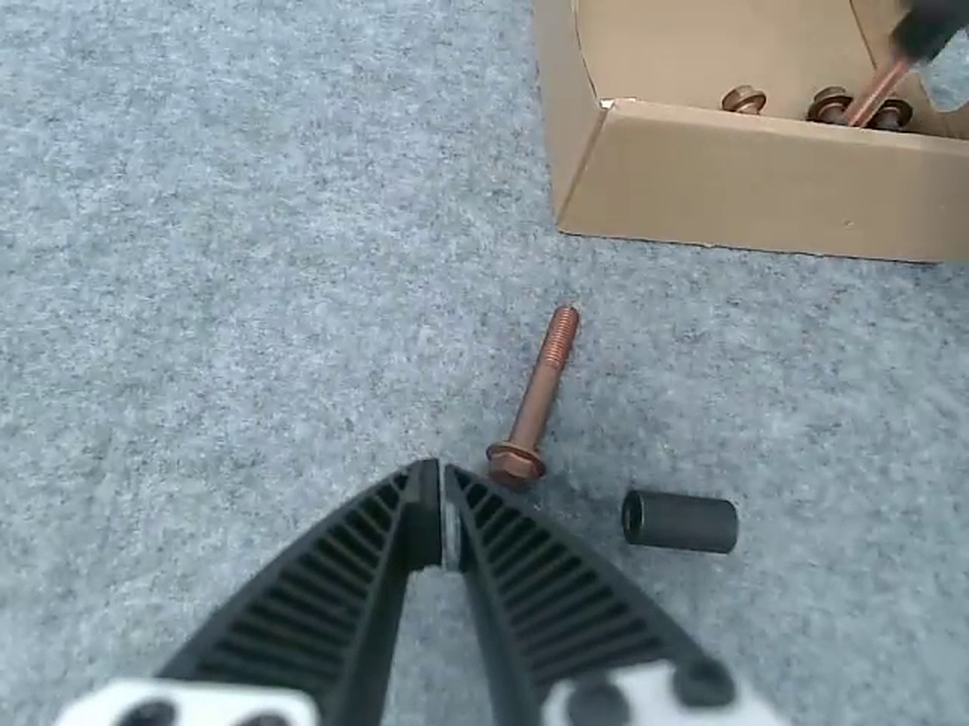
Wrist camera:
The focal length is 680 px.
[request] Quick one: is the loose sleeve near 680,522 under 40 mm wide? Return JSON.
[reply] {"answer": true}
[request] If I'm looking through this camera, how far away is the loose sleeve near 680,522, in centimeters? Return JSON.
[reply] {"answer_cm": 22.2}
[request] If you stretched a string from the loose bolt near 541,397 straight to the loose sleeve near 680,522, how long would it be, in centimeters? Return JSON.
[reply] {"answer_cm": 6.2}
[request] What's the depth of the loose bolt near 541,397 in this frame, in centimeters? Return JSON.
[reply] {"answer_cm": 23.9}
